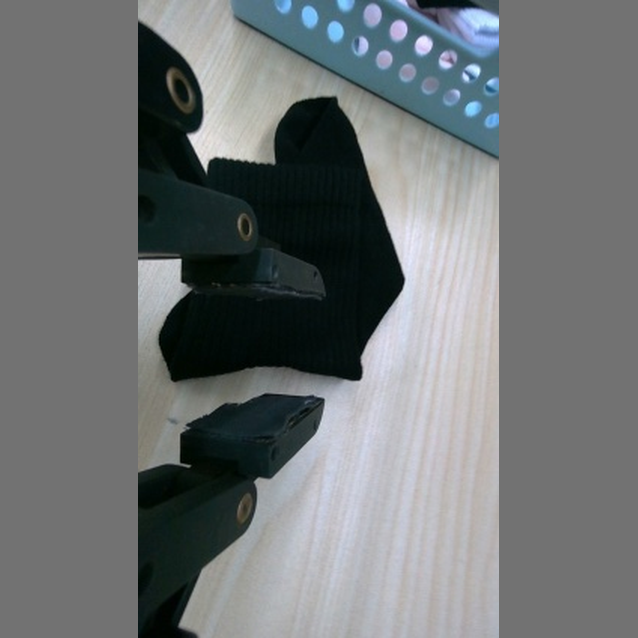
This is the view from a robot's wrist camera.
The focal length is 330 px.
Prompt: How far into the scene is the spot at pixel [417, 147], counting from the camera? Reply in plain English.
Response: The distance between the lens and the spot at pixel [417, 147] is 8.1 in.

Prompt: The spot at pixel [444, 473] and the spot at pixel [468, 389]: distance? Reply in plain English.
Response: A straight line from the spot at pixel [444, 473] to the spot at pixel [468, 389] would be 1.8 in long.

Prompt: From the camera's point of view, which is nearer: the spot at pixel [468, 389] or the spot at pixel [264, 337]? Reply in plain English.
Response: In this photo, of the spot at pixel [468, 389] and the spot at pixel [264, 337], the one closer to the camera is the spot at pixel [264, 337].

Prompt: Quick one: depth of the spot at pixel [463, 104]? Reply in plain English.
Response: The spot at pixel [463, 104] appears at a camera distance of 7.6 in.

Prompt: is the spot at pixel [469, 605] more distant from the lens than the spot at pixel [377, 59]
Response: No

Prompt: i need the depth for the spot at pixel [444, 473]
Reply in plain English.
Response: The range from the camera to the spot at pixel [444, 473] is 6.5 in.

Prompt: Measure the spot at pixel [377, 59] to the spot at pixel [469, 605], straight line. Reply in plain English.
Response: The distance from the spot at pixel [377, 59] to the spot at pixel [469, 605] is 11.3 in.

